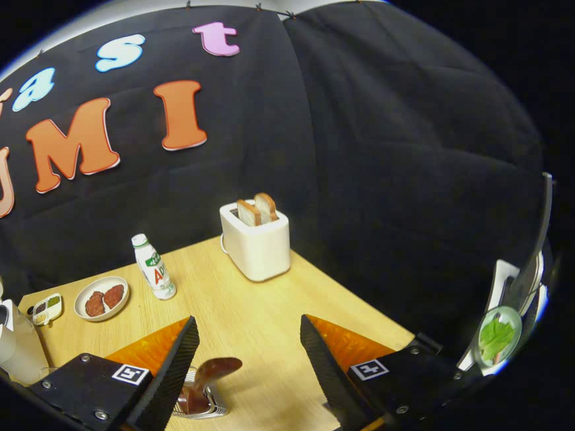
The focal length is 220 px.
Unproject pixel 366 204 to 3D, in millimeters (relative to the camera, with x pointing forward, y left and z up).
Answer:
(776, -303, 51)

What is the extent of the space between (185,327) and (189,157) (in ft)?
2.23

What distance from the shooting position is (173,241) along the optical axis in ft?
2.31

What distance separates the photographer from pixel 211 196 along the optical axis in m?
0.74

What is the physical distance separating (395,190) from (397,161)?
0.11 meters

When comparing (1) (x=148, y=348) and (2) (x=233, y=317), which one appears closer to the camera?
(1) (x=148, y=348)

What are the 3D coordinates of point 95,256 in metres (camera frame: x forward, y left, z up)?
(0.530, 0.696, -0.163)

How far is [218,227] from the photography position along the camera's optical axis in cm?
79.7

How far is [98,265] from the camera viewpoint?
1.782 feet

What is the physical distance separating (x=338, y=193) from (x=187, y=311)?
722mm

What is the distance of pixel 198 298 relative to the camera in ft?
1.43

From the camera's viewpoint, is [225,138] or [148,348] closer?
[148,348]

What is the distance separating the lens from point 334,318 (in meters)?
0.37

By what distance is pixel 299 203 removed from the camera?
0.97m

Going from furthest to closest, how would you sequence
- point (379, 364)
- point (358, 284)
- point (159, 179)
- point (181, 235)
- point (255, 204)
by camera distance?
point (358, 284) > point (181, 235) > point (159, 179) > point (255, 204) > point (379, 364)

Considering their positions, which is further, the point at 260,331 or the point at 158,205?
the point at 158,205

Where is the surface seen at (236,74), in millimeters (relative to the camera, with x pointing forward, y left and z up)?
(629, 155, 620)

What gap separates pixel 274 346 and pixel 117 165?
72.8 cm

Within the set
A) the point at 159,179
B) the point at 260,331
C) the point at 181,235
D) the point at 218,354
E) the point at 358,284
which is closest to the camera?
the point at 218,354

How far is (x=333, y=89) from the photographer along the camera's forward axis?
712 millimetres

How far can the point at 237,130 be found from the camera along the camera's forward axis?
71.1cm

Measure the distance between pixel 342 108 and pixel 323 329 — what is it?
842mm

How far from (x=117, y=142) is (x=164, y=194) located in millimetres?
276
